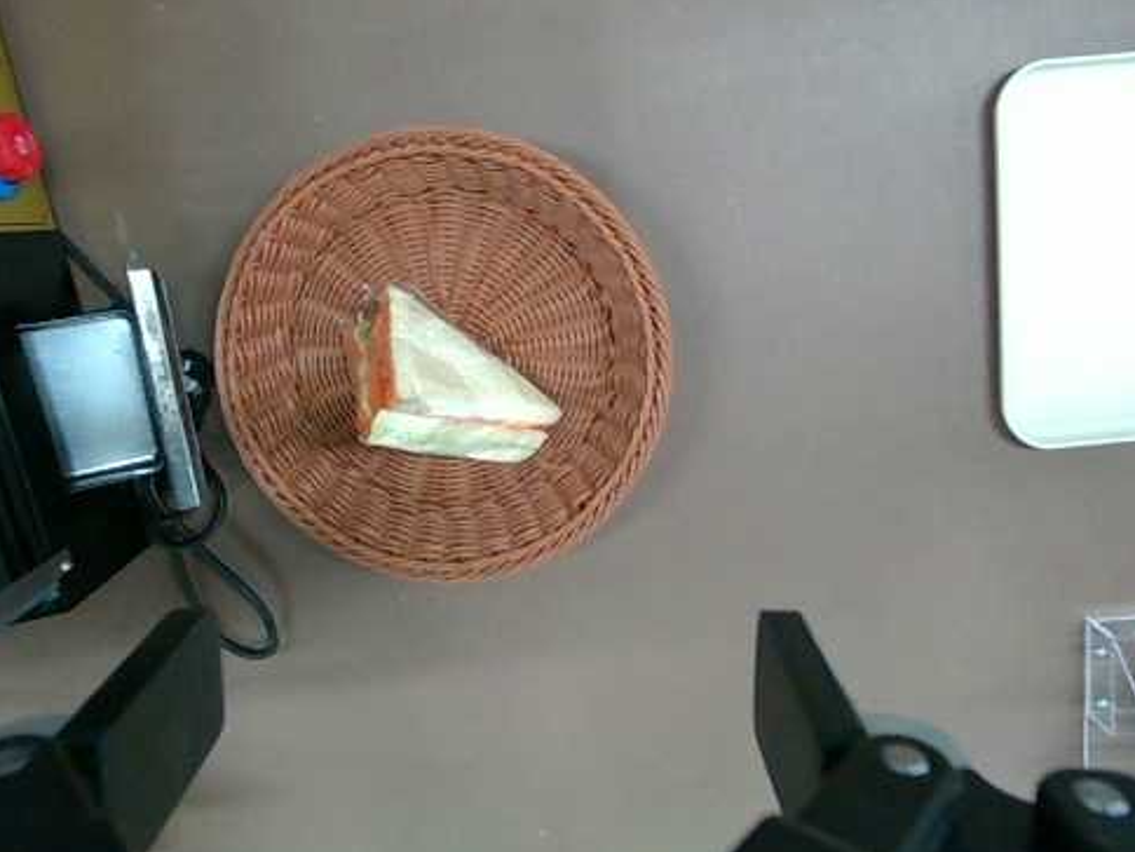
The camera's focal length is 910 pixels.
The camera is 24.6in above the table.
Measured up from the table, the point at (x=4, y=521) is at 5.3in.
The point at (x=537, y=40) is 0.0in above the table.
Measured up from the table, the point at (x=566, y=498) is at 1.4in.
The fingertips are 18.5in off the table.
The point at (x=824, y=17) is 0.0in above the table.
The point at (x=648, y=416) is 2.2in above the table.
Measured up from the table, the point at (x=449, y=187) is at 0.8in.
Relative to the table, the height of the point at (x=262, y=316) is 1.3in.
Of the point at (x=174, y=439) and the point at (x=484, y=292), the point at (x=484, y=292) is lower.
